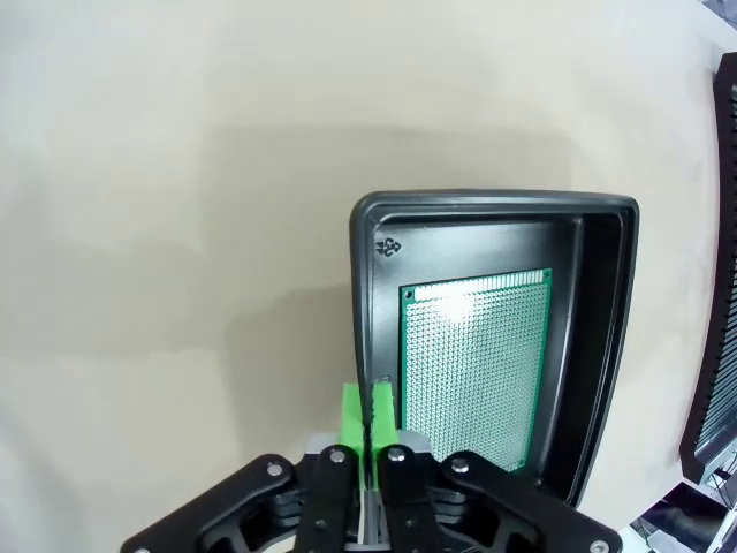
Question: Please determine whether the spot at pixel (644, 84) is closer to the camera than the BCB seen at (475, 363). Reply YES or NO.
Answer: NO

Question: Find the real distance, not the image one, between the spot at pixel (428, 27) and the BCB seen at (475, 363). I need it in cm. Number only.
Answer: 16.7

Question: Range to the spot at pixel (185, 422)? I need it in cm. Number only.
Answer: 18.5

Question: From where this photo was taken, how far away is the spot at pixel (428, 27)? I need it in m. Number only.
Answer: 0.185

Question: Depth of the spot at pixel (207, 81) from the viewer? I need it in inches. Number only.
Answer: 6.3

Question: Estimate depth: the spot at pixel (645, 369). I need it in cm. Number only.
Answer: 30.0

